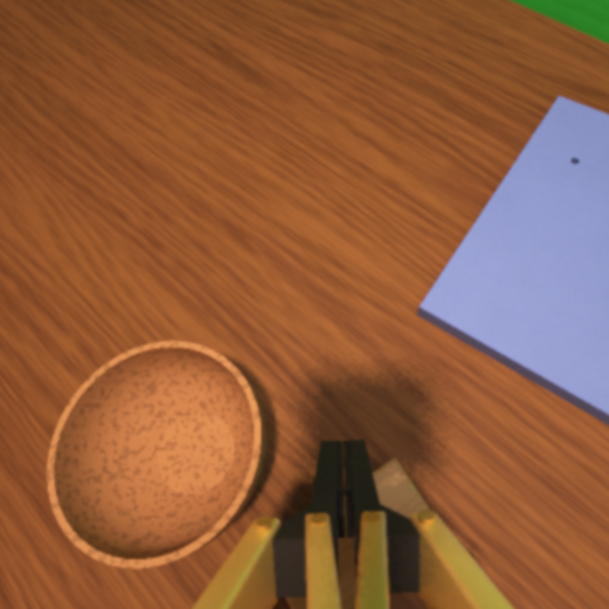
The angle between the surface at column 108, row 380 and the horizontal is 85 deg.
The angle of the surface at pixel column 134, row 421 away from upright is 40 deg.
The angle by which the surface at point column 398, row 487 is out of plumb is 89 deg.
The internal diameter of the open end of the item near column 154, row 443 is 9 centimetres.
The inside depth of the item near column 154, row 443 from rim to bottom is 5 centimetres.
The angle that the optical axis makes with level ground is 65 deg.
